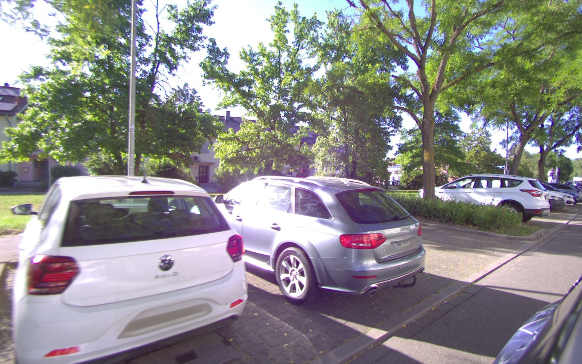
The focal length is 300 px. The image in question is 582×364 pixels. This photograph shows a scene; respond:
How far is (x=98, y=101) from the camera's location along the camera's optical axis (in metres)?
15.3

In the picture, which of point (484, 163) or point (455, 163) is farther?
point (484, 163)

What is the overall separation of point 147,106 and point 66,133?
4442mm

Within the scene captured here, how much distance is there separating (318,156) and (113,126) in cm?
1438

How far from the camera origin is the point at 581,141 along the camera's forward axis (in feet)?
84.8

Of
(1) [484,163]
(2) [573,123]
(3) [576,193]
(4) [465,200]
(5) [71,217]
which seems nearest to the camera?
(5) [71,217]

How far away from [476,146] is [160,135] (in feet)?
171

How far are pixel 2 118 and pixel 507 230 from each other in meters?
36.1

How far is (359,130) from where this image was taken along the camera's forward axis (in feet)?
79.6

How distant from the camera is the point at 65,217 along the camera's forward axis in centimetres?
209

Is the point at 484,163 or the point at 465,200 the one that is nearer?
the point at 465,200

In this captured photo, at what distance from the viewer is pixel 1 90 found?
28477mm

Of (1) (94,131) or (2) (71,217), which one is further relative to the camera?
(1) (94,131)

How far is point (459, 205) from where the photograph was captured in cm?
952

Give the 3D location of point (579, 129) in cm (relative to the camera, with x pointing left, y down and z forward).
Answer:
(-2616, -419, 2695)

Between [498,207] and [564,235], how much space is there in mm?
1623

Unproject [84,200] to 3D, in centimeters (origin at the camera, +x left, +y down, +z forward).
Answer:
(149, 16, 222)

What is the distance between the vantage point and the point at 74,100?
43.3 feet

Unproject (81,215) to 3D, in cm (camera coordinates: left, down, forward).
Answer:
(147, 25, 214)

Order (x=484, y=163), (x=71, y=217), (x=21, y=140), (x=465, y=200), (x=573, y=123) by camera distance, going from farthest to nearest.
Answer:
(x=484, y=163) > (x=573, y=123) > (x=21, y=140) > (x=465, y=200) > (x=71, y=217)

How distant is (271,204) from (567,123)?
114 ft

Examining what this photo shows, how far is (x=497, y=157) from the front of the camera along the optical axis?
2004 inches

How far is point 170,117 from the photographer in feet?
53.0
